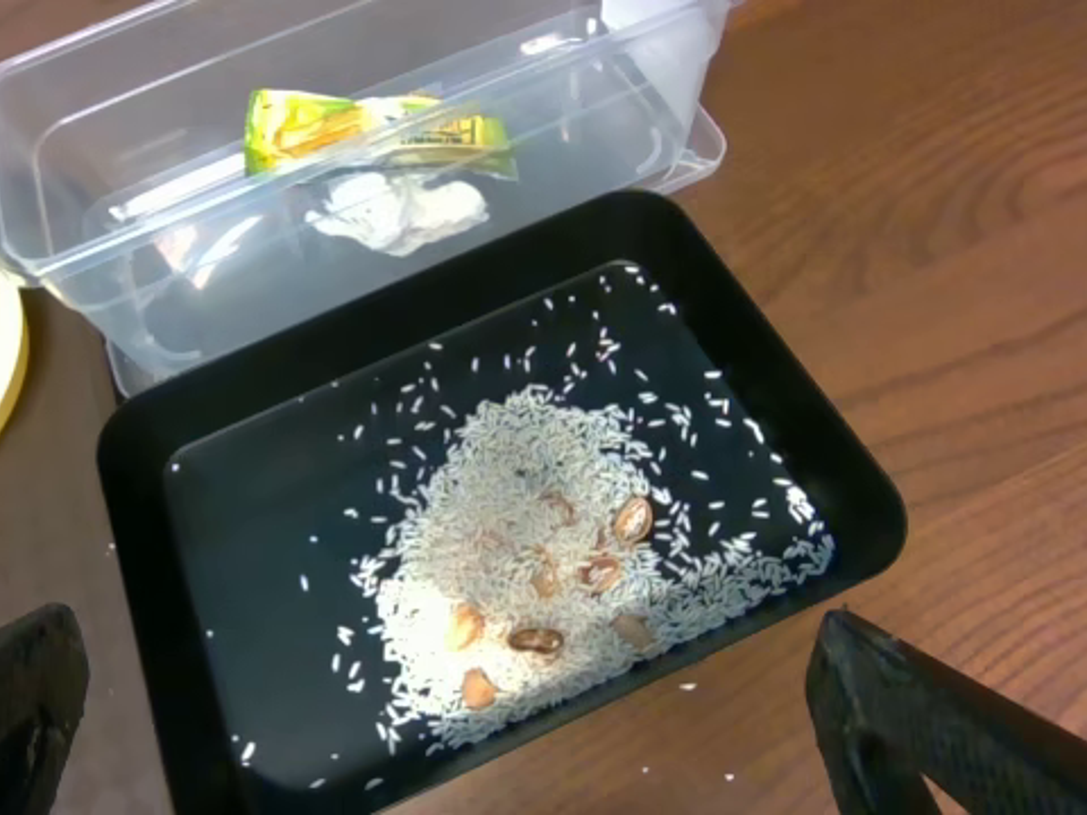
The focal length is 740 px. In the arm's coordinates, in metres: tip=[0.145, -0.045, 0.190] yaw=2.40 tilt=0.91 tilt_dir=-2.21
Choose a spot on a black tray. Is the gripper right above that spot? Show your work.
Black tray: pixel (234, 460)
Spot straight below the gripper: (509, 740)
Offset right in the image ≈ -0.120 m
Offset up in the image ≈ 0.116 m
Image right, in the arm's axes = (cos(yaw), sin(yaw)) = (cos(2.40), sin(2.40)) = (-0.737, 0.675)
Image up, in the arm's axes = (-sin(yaw), cos(yaw)) = (-0.675, -0.737)
Move = offset right * image right + offset up * image up = -0.120 * (-0.737, 0.675) + 0.116 * (-0.675, -0.737) = (0.010, -0.166) m
New position = tip + move = (0.145, -0.045) + (0.010, -0.166) = (0.155, -0.211) m
Length of the move = sqrt(0.010^2 + (-0.166)^2) = 0.166 m
Lined up (within 0.02 m)? 0.166 >= 0.02, so no
